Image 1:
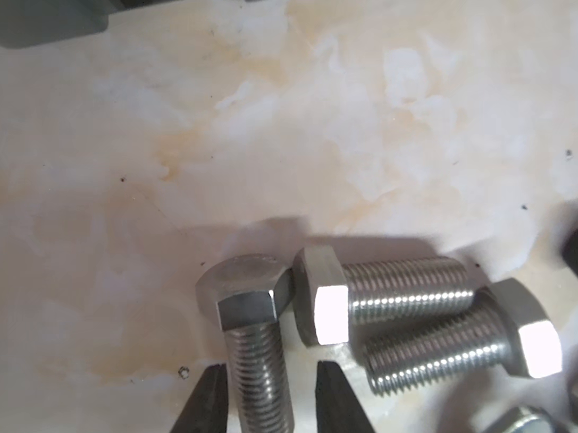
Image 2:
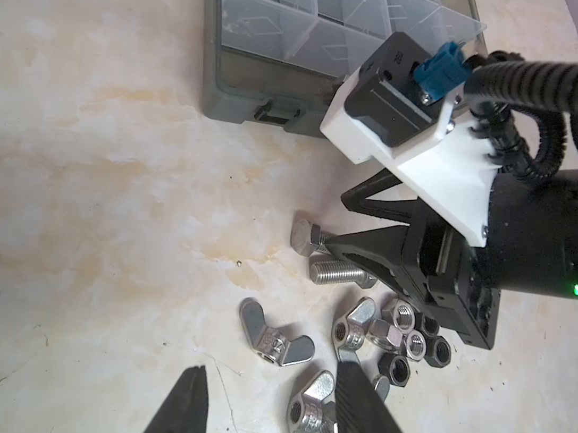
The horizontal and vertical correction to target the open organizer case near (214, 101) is 0.033 metres left and 0.027 metres up.
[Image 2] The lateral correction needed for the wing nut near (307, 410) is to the right.
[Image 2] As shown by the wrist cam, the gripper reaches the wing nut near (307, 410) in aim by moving down.
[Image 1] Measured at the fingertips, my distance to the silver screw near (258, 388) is 0.005 metres.
